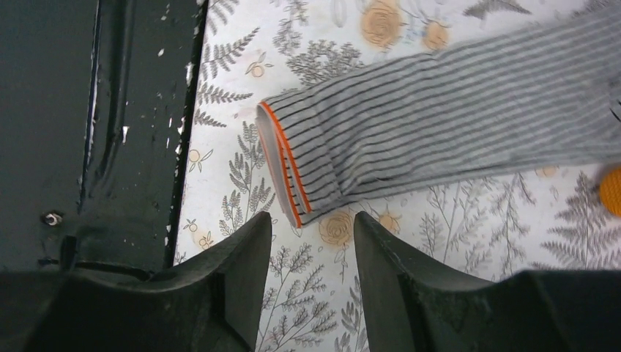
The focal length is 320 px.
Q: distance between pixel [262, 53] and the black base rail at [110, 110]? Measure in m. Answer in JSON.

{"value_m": 0.109}

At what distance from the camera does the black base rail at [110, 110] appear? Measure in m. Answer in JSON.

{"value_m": 0.211}

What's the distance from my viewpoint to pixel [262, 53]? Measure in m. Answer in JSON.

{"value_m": 0.213}

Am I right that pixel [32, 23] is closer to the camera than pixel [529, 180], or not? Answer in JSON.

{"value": true}

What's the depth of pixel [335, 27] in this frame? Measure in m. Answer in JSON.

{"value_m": 0.214}

